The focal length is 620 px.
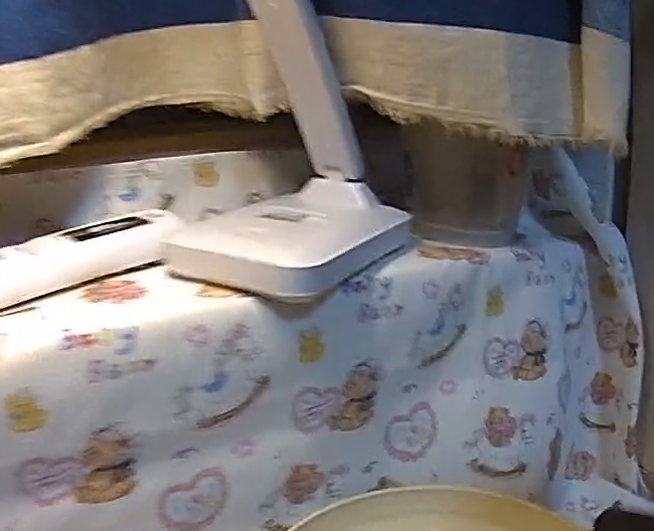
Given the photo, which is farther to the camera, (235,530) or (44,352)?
(235,530)

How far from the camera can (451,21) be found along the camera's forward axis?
0.897ft

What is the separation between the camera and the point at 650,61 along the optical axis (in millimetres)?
369

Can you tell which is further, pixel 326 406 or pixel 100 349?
pixel 326 406

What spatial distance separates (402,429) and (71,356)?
0.616 feet

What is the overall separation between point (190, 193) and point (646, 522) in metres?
0.287

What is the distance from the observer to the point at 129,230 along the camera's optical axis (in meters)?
0.293

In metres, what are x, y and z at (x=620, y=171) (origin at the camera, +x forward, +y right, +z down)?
(0.414, 0.215, -0.076)

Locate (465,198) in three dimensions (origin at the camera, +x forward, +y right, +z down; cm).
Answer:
(36.5, 8.3, -4.2)

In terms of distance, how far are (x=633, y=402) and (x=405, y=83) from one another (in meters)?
0.264

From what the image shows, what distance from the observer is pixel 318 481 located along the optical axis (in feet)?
0.997

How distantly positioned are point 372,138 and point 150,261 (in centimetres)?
16.1

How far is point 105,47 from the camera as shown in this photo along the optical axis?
28.9cm

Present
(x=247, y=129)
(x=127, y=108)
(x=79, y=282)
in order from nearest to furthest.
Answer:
(x=79, y=282), (x=127, y=108), (x=247, y=129)

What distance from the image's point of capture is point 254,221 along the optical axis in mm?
301

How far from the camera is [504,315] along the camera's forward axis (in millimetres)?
358

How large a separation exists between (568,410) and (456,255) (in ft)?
0.496

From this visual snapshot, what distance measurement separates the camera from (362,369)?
30.6 centimetres

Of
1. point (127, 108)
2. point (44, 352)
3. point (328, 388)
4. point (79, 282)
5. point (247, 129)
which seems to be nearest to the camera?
point (44, 352)

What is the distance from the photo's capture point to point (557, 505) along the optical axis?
1.236ft

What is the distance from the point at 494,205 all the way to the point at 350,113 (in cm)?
10.3

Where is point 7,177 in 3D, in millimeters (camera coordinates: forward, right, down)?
(300, -168, -54)

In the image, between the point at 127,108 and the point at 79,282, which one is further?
the point at 127,108
